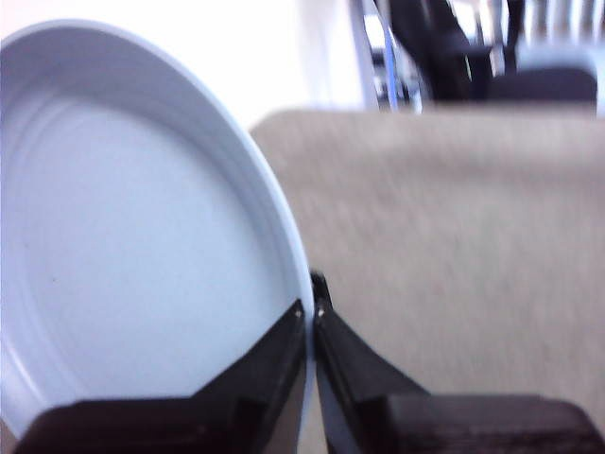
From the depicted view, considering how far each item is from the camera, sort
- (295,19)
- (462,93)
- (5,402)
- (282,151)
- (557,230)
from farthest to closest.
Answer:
(462,93) → (295,19) → (282,151) → (557,230) → (5,402)

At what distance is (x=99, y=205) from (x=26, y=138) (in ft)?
0.13

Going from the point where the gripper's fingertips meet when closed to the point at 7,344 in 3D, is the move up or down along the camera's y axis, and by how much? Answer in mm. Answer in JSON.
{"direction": "down", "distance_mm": 24}

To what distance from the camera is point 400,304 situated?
0.53 metres

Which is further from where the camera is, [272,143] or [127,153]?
[272,143]

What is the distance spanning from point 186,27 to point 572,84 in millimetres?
1186

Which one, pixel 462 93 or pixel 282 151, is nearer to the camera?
pixel 282 151

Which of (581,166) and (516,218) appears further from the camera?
(581,166)

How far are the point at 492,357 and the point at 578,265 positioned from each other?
0.570 feet

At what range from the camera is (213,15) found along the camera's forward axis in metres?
0.86

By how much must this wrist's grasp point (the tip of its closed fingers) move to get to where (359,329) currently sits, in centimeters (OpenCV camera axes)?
(5.9, 9.4, 37.6)

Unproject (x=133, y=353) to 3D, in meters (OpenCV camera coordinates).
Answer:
(-0.071, 0.050, 0.173)

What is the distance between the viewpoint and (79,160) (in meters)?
0.16

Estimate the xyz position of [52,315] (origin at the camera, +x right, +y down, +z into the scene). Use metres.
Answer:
(-0.109, 0.037, 0.182)

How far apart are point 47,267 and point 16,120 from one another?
0.193 ft

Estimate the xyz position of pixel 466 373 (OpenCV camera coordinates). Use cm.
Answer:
(16.0, 14.8, 44.0)

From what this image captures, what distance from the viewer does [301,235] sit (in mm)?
670

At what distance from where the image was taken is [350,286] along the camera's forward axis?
565 millimetres

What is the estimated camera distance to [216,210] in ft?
0.50

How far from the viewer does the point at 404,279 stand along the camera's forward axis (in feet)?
1.82

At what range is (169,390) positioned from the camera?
17.1 cm

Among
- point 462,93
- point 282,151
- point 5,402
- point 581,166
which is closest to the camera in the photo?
point 5,402

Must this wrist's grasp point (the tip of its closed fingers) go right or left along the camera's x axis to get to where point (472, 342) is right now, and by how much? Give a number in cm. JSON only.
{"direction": "right", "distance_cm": 17.5}

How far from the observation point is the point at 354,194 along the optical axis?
72.3cm

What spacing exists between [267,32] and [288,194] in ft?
1.59

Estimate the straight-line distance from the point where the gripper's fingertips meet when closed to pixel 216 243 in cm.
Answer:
4.6

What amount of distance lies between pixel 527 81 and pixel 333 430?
1590 millimetres
